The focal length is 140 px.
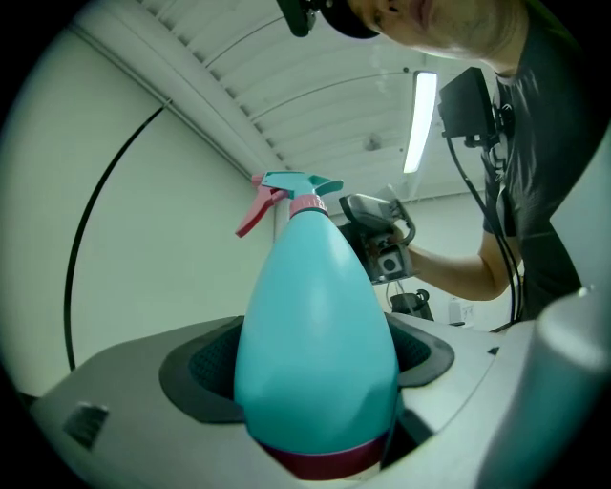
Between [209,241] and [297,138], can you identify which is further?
[297,138]

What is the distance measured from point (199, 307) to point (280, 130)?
6.336ft

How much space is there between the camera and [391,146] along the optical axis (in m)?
1.538

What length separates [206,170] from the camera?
1.057m

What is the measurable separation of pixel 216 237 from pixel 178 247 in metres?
0.347

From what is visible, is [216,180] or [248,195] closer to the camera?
[216,180]

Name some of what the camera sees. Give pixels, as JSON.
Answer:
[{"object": "bottle", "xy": [314, 325]}]

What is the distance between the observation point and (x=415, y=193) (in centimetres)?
205.3

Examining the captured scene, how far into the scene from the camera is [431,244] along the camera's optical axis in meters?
1.866

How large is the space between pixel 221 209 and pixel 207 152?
0.579 m

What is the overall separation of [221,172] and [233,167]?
0.691 ft

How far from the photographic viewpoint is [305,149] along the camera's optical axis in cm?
167.6

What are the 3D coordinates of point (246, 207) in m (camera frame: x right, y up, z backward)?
(-0.703, 0.403, -1.523)

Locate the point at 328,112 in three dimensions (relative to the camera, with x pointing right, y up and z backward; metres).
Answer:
(0.208, 1.407, -1.221)

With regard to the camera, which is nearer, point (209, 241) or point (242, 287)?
point (209, 241)

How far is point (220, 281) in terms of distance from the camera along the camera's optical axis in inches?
42.89

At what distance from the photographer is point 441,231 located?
6.067 feet

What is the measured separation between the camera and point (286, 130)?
1415 millimetres
